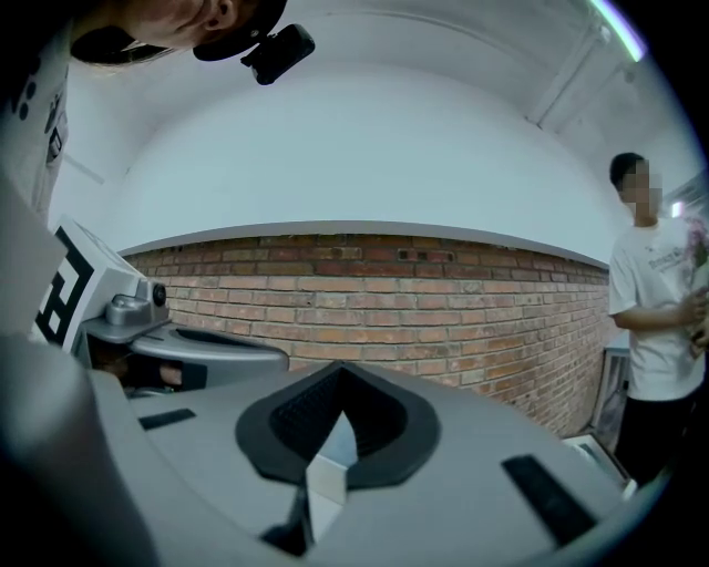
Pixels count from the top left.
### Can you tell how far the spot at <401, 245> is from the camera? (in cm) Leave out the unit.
59.2

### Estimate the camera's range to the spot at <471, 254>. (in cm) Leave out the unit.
57.9

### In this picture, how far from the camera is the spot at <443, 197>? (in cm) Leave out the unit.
47.4

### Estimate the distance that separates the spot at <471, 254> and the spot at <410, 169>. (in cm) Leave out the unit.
40.0

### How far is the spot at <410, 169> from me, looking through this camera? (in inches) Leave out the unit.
19.4

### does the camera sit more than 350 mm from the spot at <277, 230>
Yes

